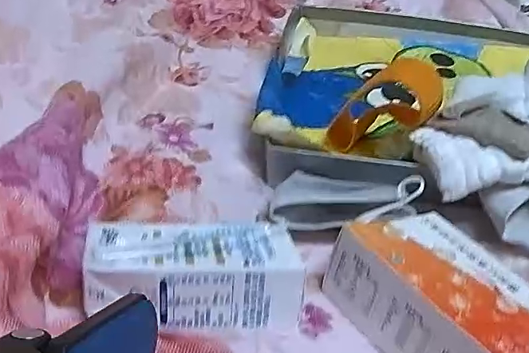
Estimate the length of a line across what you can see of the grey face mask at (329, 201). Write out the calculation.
Real span ≈ 8.4 cm
Endpoints: (270, 200), (412, 204)
Apparent span = sqrt((412 - 270)^2 + (204 - 200)^2) = 142 px
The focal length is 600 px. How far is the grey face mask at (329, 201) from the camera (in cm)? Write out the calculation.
Distance from the camera = focal length * real span / apparent span = 600 * 8.4 / 142 = 35.5 cm
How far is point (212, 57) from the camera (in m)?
0.556
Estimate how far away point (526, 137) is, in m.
0.388
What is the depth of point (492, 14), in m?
0.702
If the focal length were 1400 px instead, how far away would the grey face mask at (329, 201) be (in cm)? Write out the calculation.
Distance from the camera = focal length * real span / apparent span = 1400 * 8.4 / 142 = 82.8 cm
